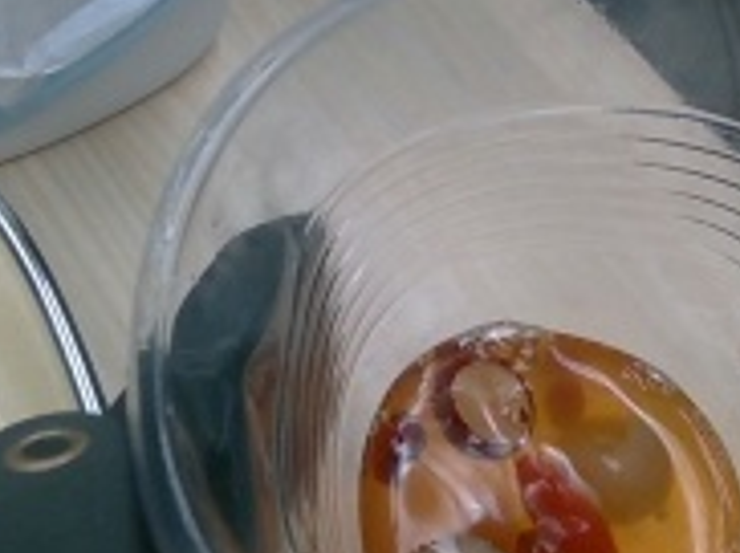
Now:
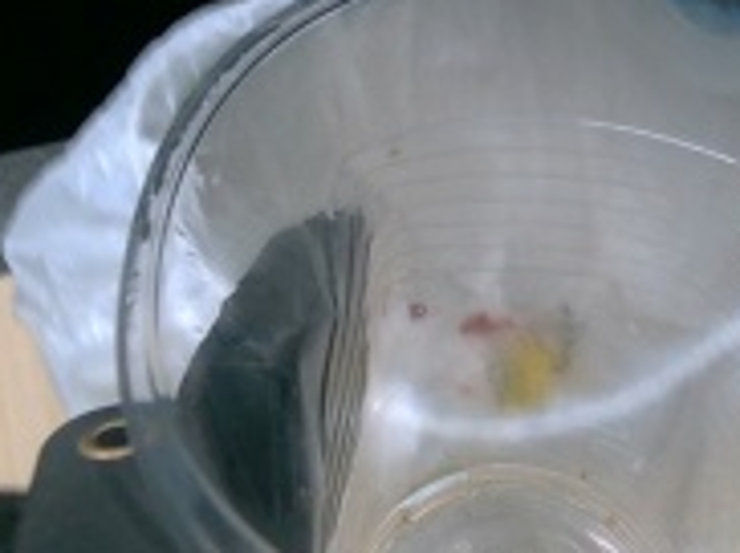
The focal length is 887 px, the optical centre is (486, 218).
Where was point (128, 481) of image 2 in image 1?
on the gripper
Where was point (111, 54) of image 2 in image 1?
out of view
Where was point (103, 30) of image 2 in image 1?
out of view
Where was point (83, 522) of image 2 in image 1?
on the gripper
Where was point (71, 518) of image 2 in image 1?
on the gripper
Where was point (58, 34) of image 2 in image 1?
out of view
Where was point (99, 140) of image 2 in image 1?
out of view
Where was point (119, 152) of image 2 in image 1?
out of view
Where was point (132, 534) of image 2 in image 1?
on the gripper
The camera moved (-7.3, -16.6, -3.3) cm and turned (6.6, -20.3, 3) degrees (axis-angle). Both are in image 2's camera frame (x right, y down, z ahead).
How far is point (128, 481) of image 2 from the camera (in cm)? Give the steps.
In image 1: it moves with the camera, so can't triangulate
Estimated depth ~ 6.7 cm
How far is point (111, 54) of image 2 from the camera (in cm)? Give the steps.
In image 1: out of view, so can't triangulate
Estimated depth ~ 123.9 cm
